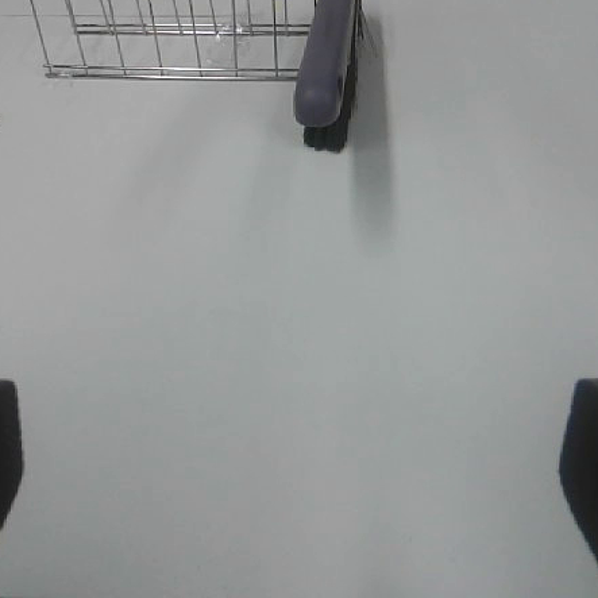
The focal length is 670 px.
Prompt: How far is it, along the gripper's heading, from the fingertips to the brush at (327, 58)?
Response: 34 cm

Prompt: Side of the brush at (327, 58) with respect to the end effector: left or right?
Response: right

